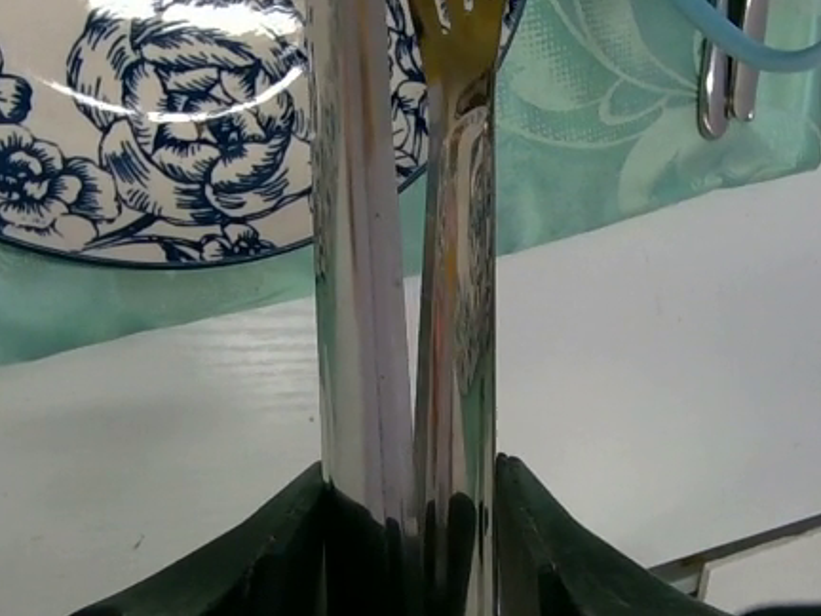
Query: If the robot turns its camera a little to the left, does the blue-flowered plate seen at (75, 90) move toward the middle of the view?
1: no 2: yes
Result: 2
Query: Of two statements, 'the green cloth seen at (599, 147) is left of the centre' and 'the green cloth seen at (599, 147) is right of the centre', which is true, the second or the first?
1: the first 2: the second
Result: 2
